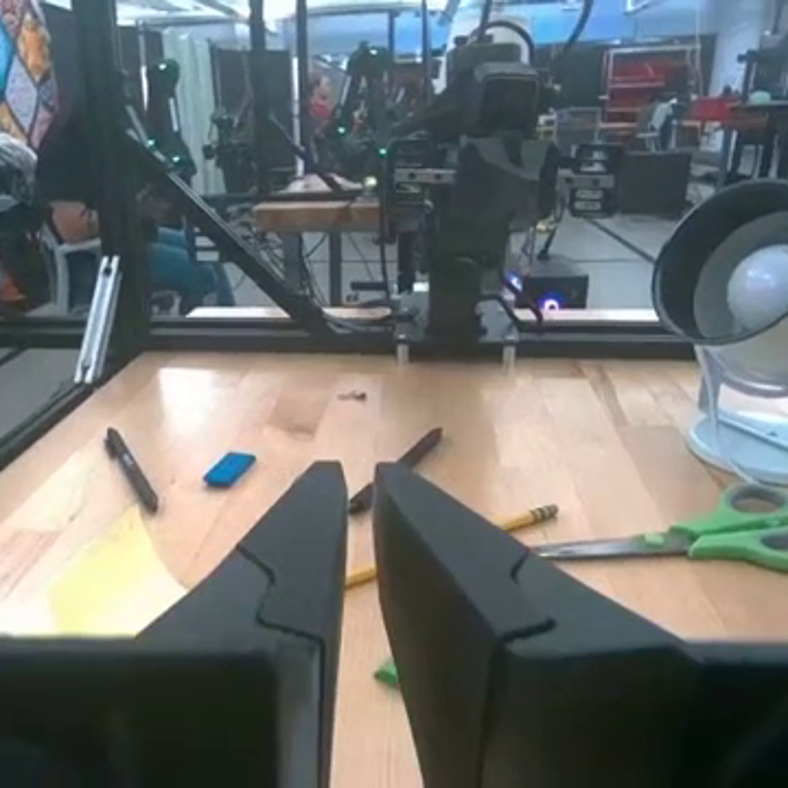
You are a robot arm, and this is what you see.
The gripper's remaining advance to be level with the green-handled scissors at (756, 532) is 25.5 cm.
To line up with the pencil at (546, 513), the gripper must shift right.
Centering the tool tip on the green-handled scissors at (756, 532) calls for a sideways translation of 25.8 cm to the right.
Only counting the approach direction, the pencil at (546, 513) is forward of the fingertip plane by 29.2 cm.
